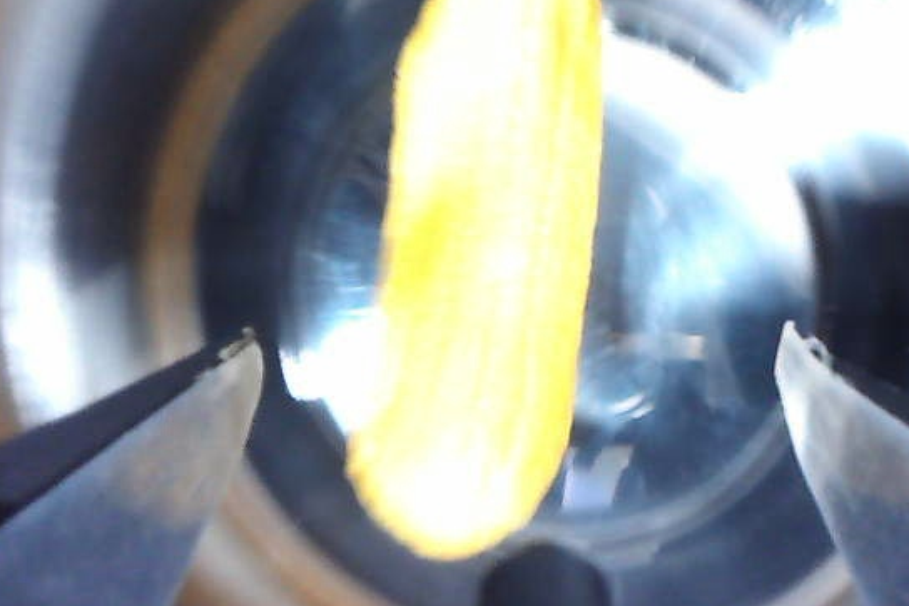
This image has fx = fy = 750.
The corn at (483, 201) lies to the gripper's left.
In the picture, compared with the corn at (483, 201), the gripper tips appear lower.
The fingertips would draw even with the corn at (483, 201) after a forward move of 3.7 cm.
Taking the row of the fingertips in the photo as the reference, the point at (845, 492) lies below it.
